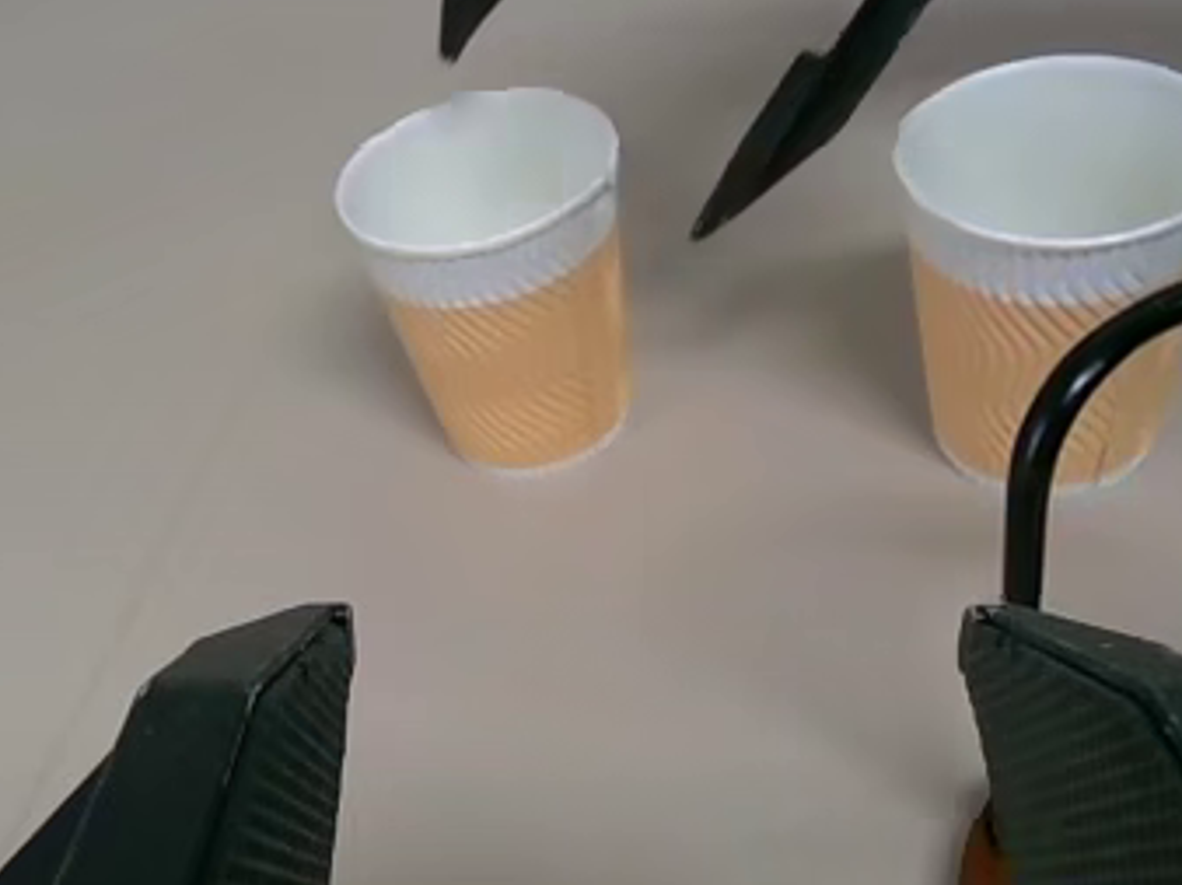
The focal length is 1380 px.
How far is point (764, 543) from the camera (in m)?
0.356
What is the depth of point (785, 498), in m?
0.365
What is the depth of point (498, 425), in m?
0.377
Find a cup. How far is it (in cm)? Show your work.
Pixel: (480, 204)
Edge pixels: (473, 96), (491, 467)
Span in pixels = sqrt((491 - 473)^2 + (467 - 96)^2) = 371 px
Physical span ≈ 10.2 cm
Distance = focal length * physical span / span in pixels = 1380 * 10.2 / 371 = 37.9 cm
